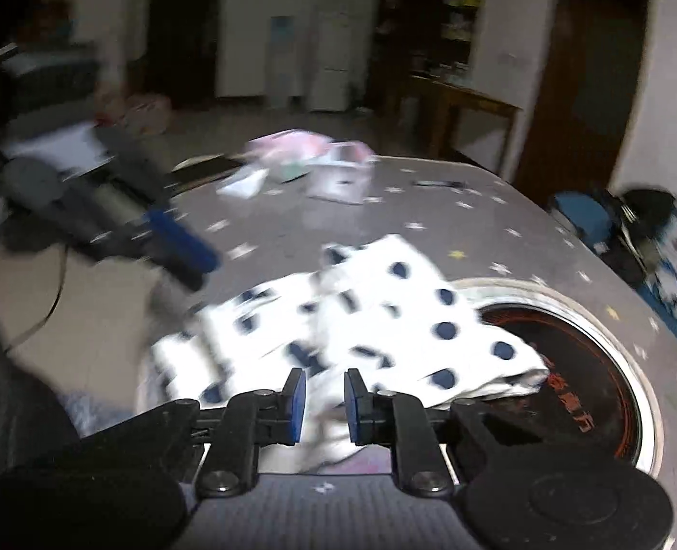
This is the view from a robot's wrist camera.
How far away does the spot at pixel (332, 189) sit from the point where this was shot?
~50.7 cm
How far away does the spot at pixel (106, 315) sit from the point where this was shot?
~115.0 cm
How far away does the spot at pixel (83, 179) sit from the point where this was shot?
~17.4 cm
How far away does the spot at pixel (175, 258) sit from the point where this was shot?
~19.4 cm
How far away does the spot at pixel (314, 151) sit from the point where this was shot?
~57.4 cm
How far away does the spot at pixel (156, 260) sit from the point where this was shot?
~18.8 cm
